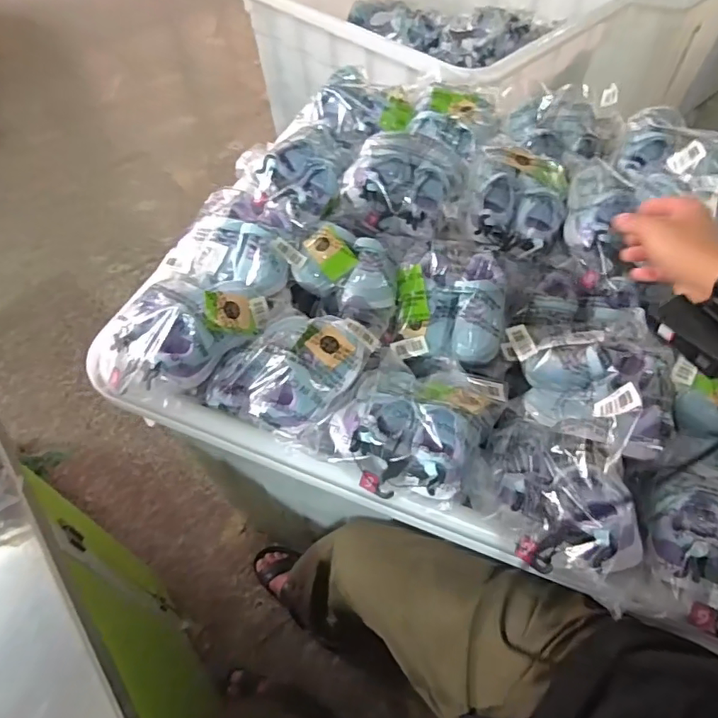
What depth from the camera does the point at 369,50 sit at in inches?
52.91

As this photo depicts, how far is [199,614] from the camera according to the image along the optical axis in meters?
1.09

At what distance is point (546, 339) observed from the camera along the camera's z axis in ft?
2.21

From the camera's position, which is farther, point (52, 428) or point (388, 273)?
point (52, 428)

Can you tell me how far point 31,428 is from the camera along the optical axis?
4.467 feet

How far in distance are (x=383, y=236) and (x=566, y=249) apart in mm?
263

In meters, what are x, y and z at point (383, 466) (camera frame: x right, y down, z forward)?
(0.026, 0.114, 0.550)

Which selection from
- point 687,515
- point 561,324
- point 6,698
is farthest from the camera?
point 561,324

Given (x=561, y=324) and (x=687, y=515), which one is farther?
(x=561, y=324)

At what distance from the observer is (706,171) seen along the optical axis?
0.71 meters

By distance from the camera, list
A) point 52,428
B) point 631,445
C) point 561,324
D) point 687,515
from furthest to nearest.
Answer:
point 52,428 → point 561,324 → point 631,445 → point 687,515

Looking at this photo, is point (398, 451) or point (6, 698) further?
point (398, 451)

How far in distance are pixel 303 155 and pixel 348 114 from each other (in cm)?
12.8

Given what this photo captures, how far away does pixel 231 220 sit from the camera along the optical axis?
0.76 meters

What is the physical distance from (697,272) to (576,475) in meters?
0.21

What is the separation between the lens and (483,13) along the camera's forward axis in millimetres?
1495

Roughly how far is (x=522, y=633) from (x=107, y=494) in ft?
3.46

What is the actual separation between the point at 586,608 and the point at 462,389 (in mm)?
250

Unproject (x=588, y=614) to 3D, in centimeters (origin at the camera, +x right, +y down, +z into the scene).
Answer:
(22.4, 25.1, 50.5)

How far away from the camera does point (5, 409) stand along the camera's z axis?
1.38m

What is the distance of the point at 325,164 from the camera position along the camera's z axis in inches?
30.77

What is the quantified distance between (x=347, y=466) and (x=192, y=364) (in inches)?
8.87

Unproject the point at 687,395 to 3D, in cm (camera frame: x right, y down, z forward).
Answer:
(39.9, 4.4, 62.7)
